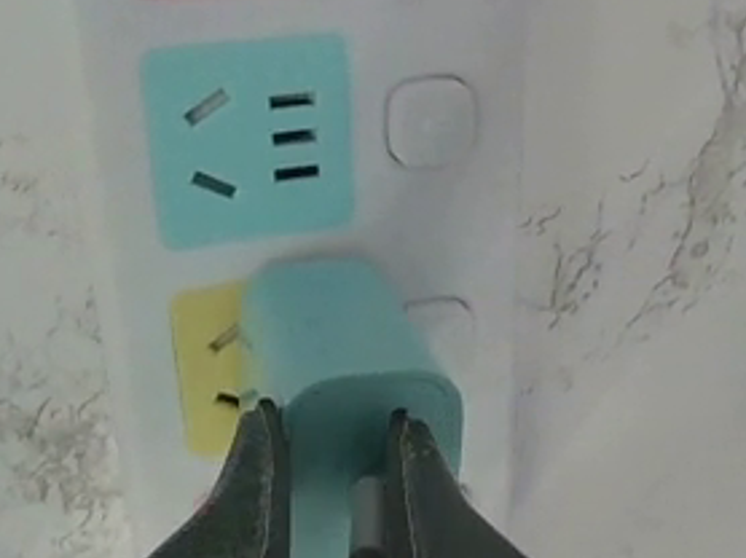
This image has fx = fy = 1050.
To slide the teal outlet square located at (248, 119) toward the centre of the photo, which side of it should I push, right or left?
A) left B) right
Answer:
A
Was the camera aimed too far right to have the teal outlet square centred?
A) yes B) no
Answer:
A
